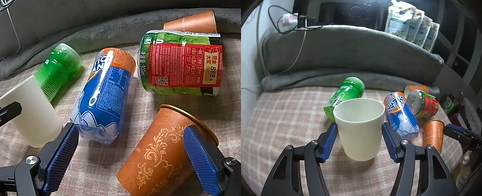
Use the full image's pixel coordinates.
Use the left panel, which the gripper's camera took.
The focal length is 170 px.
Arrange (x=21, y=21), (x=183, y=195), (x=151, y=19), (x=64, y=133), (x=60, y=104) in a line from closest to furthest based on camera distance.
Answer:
(x=64, y=133) < (x=183, y=195) < (x=151, y=19) < (x=60, y=104) < (x=21, y=21)

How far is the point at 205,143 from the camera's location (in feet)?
0.293

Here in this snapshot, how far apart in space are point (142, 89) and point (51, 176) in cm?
20.3

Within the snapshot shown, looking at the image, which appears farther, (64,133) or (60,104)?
(60,104)

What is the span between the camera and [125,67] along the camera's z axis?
23.2 cm

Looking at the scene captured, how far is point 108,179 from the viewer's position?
19.4 centimetres

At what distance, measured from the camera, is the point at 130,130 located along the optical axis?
8.87 inches

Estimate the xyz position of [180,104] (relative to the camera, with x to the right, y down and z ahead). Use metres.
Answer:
(0.081, 0.010, 0.218)

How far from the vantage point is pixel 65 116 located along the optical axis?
0.285 m

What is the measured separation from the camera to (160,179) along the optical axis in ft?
0.412

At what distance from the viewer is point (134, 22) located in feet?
0.962

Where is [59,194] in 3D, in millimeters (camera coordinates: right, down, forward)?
(-87, 139, 201)

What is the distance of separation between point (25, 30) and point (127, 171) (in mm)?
447

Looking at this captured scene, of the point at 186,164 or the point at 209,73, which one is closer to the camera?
the point at 186,164

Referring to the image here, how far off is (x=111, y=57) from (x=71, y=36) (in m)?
0.179

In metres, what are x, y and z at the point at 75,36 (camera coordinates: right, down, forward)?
(-0.100, -0.133, 0.348)

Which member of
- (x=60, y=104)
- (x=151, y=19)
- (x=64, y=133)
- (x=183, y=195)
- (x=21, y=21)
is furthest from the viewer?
(x=21, y=21)

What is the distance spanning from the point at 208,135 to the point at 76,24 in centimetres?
35.8

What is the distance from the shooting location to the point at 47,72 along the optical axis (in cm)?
28.4

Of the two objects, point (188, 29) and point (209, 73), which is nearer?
point (209, 73)

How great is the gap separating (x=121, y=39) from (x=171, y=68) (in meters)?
0.180

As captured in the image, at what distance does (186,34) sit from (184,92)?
68 mm

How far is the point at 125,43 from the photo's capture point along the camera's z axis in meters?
0.329
